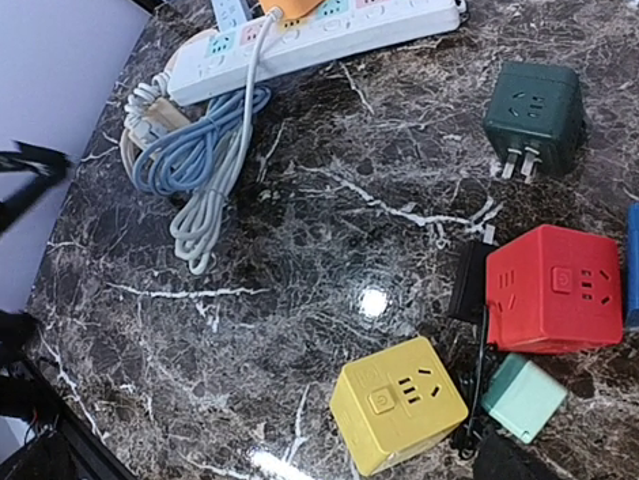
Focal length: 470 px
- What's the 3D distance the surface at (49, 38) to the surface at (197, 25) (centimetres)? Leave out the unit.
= 30.0
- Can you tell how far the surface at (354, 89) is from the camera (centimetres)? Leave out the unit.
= 43.8
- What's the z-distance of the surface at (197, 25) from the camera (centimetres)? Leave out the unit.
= 67.6
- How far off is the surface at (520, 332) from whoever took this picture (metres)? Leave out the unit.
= 0.223
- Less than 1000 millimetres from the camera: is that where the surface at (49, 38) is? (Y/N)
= Y.
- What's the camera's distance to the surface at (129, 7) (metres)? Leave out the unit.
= 0.818
